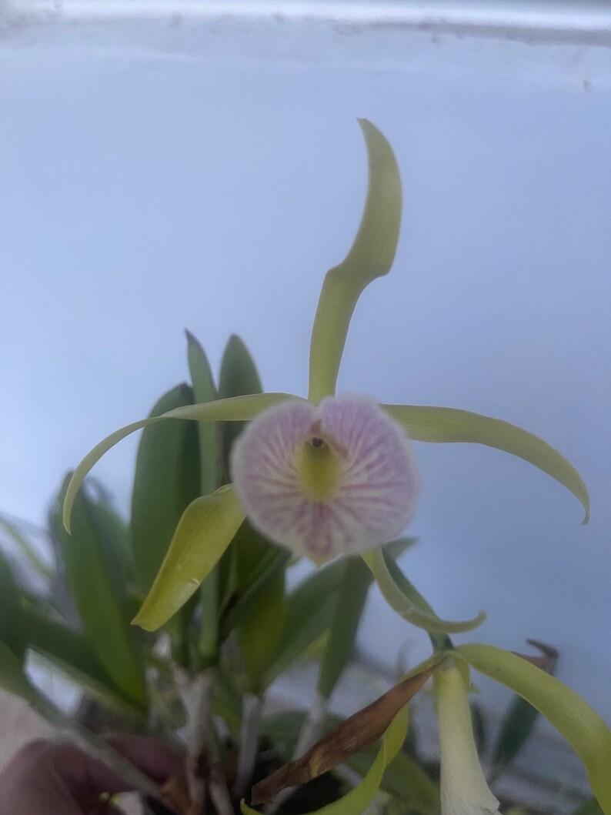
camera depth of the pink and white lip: 0.177 m
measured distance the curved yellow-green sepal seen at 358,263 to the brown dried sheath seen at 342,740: 0.118 m
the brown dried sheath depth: 0.187 m
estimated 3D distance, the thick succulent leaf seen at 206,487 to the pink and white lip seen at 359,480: 0.054 m
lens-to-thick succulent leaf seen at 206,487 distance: 0.212 m
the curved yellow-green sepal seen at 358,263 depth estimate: 0.171 m
